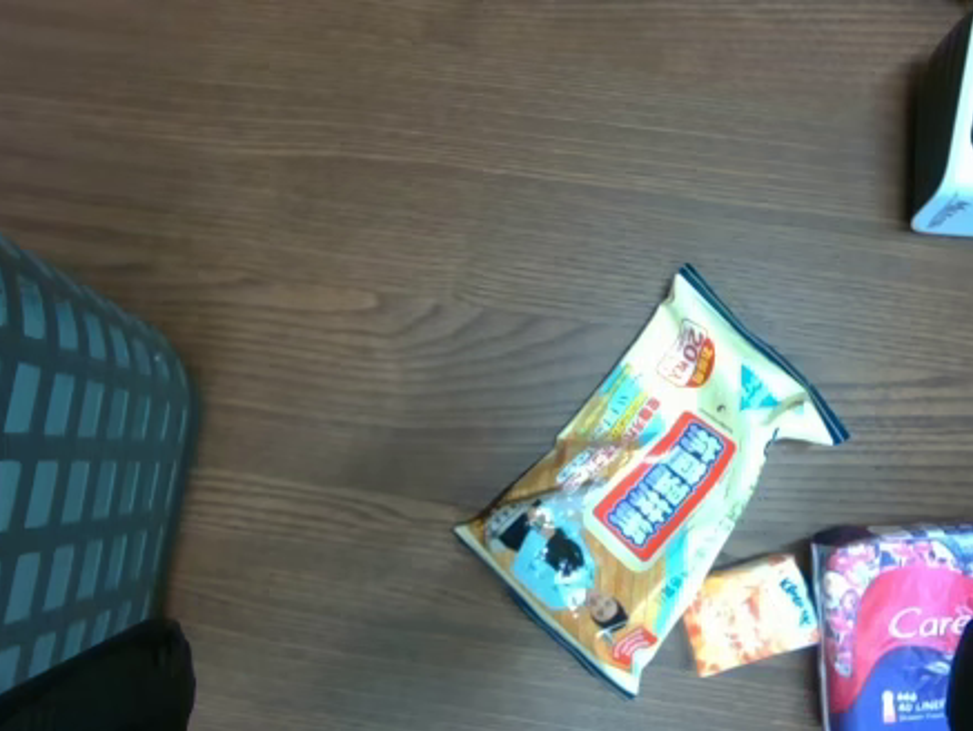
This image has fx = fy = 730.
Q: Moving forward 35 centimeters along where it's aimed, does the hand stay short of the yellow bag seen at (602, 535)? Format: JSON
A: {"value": false}
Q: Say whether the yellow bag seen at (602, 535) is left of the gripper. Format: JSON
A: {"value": false}
